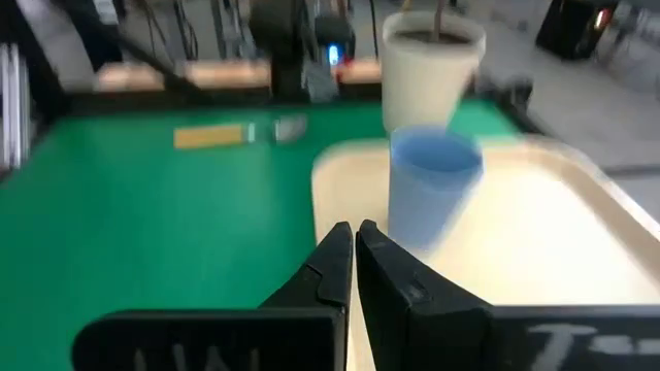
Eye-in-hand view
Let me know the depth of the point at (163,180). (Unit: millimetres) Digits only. 407
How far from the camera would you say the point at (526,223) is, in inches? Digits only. 14
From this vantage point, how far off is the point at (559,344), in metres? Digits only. 0.04
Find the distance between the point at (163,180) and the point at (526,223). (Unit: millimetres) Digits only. 425
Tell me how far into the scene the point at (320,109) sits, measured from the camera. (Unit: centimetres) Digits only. 52
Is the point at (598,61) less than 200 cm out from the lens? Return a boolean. False
